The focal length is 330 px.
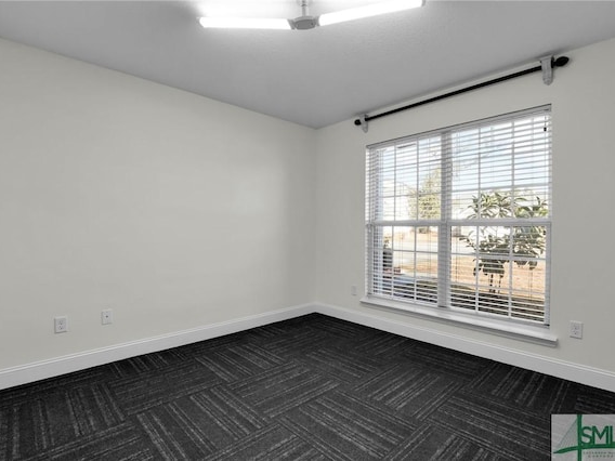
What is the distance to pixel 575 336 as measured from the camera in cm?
242

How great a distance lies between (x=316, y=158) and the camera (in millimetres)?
4506

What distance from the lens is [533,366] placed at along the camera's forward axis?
2594mm

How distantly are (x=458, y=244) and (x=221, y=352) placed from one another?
250 centimetres

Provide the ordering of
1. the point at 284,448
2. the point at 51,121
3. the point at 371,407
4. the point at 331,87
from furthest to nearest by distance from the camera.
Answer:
the point at 331,87, the point at 51,121, the point at 371,407, the point at 284,448

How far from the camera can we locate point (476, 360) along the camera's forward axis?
283 centimetres

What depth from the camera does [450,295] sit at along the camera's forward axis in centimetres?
322

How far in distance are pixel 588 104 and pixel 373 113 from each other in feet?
6.52

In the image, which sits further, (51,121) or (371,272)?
(371,272)

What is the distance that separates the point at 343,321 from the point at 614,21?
3.52m

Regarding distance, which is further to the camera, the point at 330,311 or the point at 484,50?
the point at 330,311

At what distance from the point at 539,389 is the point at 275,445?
75.7 inches

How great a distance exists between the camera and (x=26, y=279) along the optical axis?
249 centimetres

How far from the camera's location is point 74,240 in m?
2.68

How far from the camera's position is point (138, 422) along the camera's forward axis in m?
1.98

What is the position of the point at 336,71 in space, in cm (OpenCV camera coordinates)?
(25, -137, 281)

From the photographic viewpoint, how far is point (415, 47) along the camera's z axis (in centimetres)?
241

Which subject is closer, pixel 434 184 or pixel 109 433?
pixel 109 433

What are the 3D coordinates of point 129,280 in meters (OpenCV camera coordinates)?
(-1.58, 0.45, 2.96)

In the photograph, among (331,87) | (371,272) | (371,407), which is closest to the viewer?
(371,407)

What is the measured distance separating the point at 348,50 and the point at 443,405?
2614mm

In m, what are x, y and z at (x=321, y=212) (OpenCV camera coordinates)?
(0.19, -0.24, 4.46)

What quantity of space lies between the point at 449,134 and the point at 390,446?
2.73 metres
